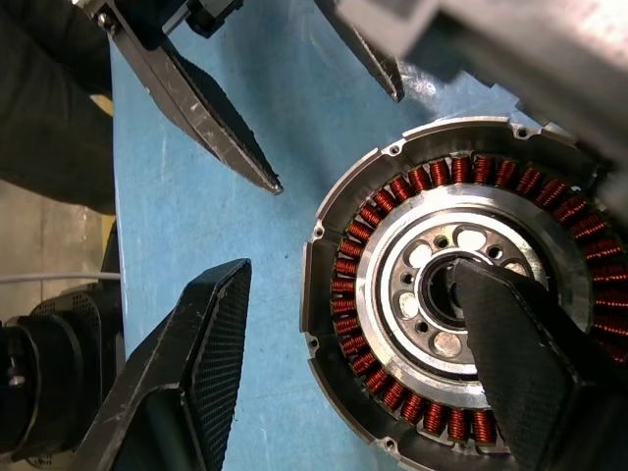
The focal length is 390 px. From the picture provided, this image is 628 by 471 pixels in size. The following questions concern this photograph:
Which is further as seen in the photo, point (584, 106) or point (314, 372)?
point (314, 372)

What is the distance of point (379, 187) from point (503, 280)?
58 mm

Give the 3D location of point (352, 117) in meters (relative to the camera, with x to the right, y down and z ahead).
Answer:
(0.017, -0.049, 0.159)

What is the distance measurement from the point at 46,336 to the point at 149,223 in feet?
0.43

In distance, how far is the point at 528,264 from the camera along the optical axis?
105mm

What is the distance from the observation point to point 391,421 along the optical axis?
11.4 cm

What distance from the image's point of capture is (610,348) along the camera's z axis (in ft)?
0.30

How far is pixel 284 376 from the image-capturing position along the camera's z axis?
15.4 centimetres

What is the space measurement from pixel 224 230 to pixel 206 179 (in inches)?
1.15

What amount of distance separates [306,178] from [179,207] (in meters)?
0.07

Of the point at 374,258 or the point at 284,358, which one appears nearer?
the point at 374,258

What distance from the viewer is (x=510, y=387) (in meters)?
0.08

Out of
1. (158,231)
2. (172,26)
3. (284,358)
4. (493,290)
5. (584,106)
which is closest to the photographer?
(584,106)

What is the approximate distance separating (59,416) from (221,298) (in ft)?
0.84

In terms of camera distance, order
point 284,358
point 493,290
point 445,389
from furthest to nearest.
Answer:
point 284,358 > point 445,389 > point 493,290

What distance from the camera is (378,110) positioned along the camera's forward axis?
0.15 metres

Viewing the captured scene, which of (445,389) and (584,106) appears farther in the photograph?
(445,389)

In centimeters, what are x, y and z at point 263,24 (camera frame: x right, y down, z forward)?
(-2.3, -10.4, 18.8)

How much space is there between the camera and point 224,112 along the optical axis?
0.384ft

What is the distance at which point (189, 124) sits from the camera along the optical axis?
0.12m

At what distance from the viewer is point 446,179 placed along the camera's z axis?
0.390 feet

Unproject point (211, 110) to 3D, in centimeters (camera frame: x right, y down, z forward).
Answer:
(-2.9, -3.7, 11.2)

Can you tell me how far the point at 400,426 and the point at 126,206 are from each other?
180 millimetres
